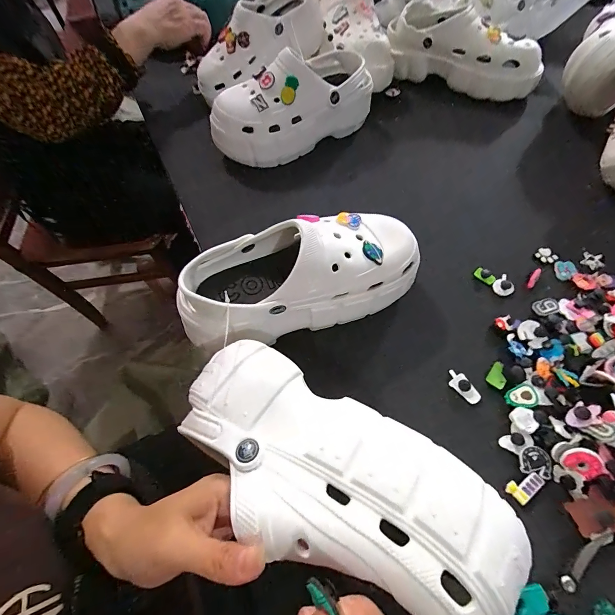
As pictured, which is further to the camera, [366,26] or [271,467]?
[366,26]

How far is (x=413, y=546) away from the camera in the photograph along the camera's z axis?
178mm

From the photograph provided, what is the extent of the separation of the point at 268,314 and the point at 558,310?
31.2 centimetres

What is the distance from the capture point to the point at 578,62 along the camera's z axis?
469 millimetres

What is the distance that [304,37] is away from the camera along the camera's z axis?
1.762ft

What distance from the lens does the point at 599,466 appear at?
0.275 metres

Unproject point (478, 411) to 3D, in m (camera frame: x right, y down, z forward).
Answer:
(0.163, 0.100, 0.322)

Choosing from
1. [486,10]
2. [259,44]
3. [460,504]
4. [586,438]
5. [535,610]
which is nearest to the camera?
[460,504]

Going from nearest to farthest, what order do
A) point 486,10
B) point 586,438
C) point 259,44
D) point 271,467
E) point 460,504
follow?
point 460,504 → point 271,467 → point 586,438 → point 259,44 → point 486,10

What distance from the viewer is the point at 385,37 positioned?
53.7 centimetres

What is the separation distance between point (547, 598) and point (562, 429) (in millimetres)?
128

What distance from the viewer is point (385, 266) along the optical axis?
322 mm

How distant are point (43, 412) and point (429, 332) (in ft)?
1.284

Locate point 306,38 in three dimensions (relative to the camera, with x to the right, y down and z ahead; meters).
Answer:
(-0.001, -0.433, 0.542)

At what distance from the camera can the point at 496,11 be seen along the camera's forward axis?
58.0 centimetres

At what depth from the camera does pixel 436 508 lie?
0.603 feet

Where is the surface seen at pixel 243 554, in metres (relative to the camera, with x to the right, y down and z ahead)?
(-0.035, 0.137, 0.186)

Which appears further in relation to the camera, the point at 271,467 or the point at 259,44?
the point at 259,44

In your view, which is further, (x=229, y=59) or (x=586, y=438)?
(x=229, y=59)

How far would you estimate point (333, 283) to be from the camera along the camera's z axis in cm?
30.9

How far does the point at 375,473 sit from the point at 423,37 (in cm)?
63.3

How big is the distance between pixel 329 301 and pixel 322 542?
0.643 feet

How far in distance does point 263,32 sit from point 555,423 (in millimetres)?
615
